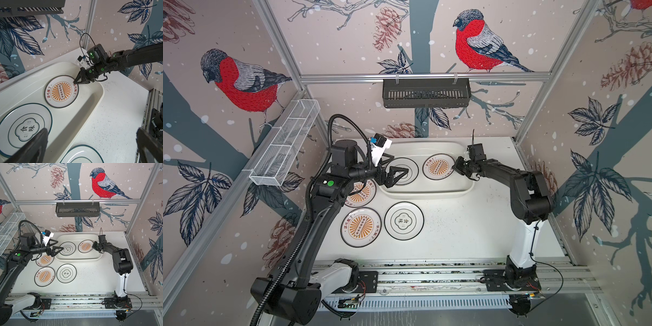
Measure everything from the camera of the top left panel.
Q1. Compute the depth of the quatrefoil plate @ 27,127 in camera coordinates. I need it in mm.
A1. ~360 millimeters

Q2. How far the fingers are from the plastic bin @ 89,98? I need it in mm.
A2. ~443 millimeters

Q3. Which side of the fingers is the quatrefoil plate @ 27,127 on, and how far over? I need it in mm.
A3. left 249 millimeters

